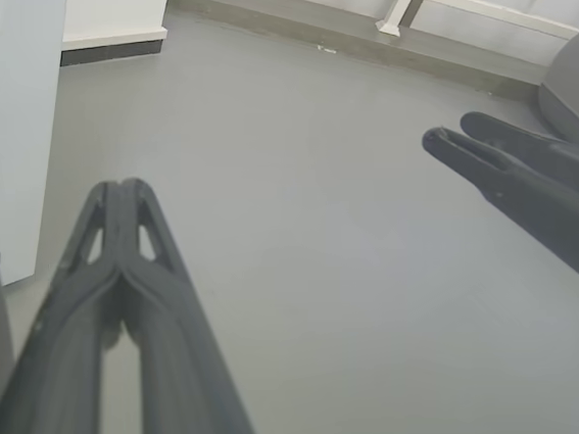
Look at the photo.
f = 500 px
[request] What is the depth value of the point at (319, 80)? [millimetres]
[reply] roughly 1448mm
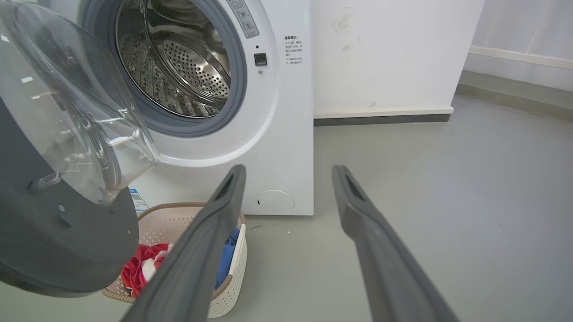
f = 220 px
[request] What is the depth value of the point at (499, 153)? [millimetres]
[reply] roughly 845mm
